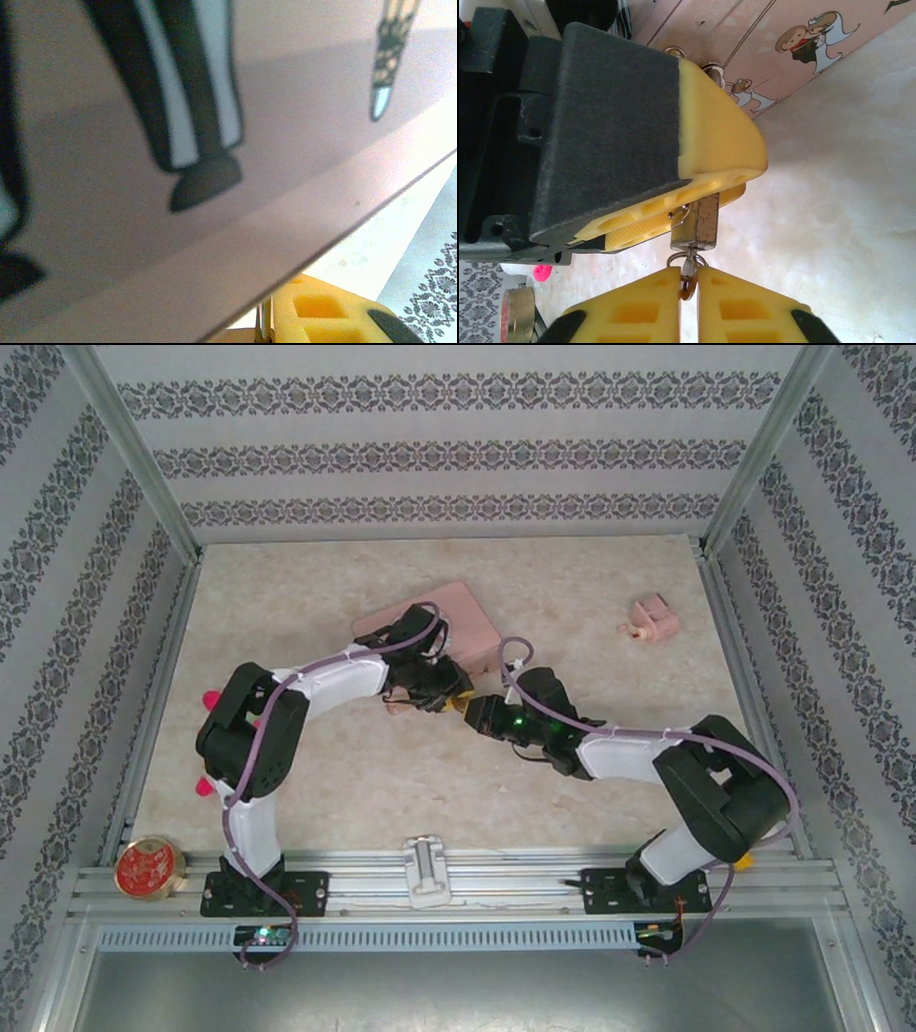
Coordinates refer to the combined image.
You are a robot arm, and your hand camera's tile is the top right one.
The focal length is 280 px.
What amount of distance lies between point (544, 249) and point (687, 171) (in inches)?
1.76

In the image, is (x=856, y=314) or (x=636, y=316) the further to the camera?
(x=856, y=314)

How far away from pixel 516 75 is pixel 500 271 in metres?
0.678

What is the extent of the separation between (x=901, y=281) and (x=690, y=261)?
0.084 m

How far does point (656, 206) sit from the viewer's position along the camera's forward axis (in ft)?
0.266

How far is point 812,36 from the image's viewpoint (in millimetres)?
119

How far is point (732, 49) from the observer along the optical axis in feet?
0.389

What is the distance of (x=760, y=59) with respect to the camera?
0.416ft

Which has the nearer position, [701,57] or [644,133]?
[644,133]

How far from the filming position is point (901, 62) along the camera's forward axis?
116 millimetres

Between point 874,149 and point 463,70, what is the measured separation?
146 mm

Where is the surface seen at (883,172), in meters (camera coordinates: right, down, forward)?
(0.082, -0.001, 0.116)

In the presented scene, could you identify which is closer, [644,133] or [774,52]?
[644,133]

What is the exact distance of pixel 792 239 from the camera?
144mm

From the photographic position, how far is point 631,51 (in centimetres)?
7.8

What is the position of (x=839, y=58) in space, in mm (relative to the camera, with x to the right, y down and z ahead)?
(73, -56, 134)

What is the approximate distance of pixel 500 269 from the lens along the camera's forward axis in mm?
603
